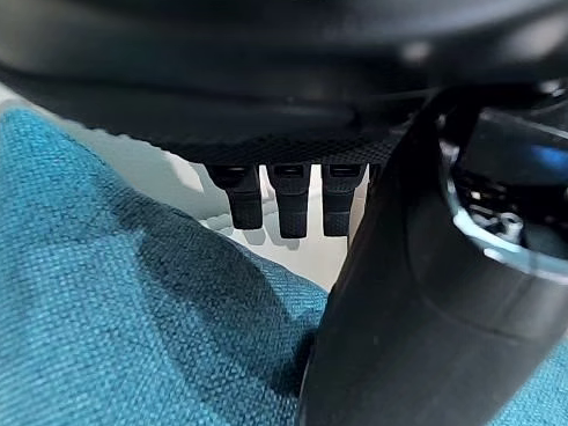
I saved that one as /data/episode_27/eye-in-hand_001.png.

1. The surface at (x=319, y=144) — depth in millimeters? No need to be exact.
76mm
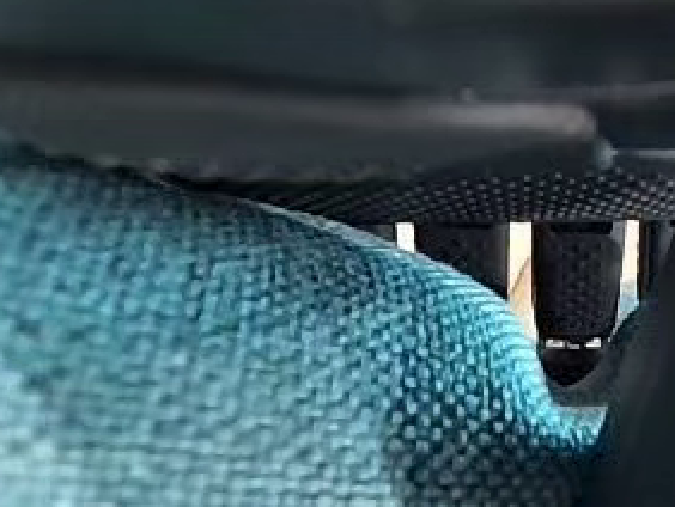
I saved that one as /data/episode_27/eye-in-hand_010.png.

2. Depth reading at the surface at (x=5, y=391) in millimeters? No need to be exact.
74mm
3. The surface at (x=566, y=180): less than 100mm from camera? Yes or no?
yes
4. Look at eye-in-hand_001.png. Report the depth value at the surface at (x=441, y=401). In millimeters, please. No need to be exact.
66mm
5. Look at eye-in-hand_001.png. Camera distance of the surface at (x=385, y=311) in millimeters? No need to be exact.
66mm
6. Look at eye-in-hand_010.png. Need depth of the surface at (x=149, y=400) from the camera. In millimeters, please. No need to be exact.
77mm
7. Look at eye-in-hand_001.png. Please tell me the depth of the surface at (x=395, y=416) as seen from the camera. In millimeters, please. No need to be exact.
73mm
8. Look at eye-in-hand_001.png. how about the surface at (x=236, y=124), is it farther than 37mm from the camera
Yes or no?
yes
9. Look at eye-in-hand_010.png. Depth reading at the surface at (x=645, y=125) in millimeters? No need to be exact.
63mm
